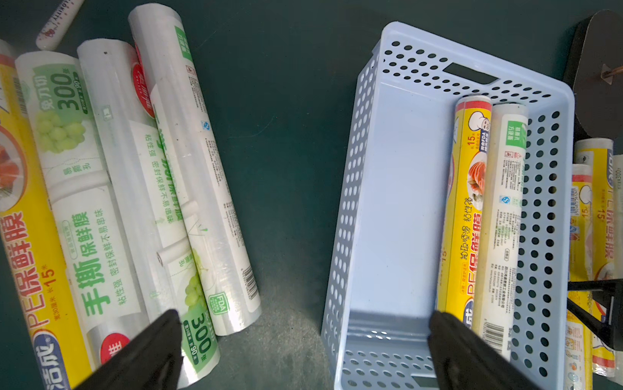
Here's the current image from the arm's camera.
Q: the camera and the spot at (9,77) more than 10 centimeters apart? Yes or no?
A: yes
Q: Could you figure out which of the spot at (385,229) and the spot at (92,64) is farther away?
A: the spot at (385,229)
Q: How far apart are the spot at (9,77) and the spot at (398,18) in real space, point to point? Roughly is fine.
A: approximately 42 centimeters
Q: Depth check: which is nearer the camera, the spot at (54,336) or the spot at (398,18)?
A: the spot at (54,336)
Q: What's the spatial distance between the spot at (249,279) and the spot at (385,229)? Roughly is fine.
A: approximately 17 centimeters
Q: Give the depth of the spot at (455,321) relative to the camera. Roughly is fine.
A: approximately 9 centimeters
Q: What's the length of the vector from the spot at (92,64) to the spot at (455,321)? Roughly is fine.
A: approximately 31 centimeters
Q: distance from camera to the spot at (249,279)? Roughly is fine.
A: approximately 25 centimeters
